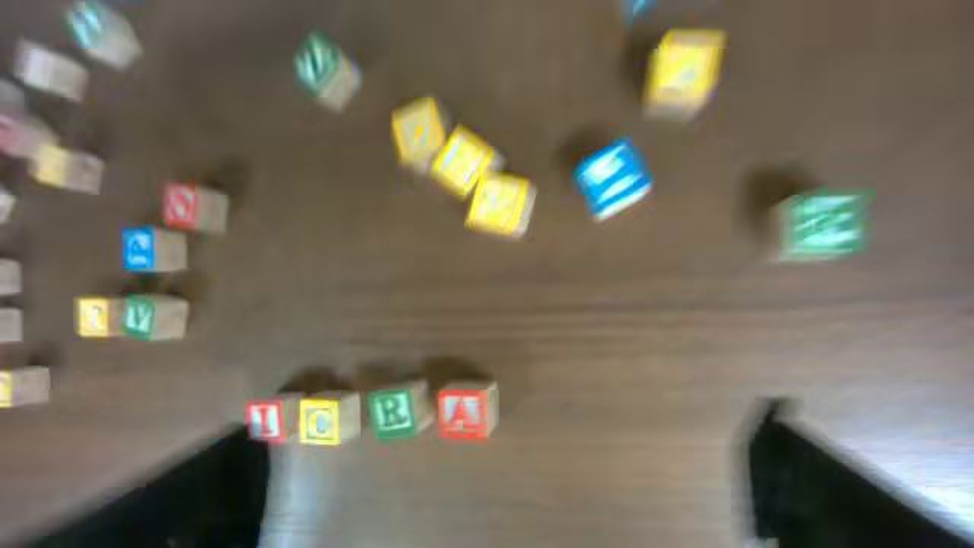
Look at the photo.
Q: How far ahead of the fingertips, in the direction they point, is the green cube seen at (819,215) (m)? Reply in plain English.
A: Approximately 0.172 m.
Q: How far is the green cube seen at (819,215) laterally from where the fingertips are (m)? Reply in plain English.
A: 0.173 m right.
